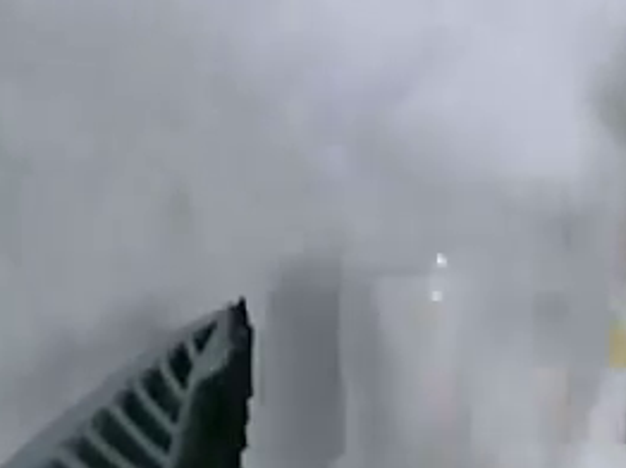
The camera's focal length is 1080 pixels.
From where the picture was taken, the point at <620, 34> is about 0.128 meters away.
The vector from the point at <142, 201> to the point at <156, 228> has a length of 0.004 meters.
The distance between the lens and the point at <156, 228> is 0.133 meters.
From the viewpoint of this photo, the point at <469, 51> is 0.129 meters away.
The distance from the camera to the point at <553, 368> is 0.133 meters.
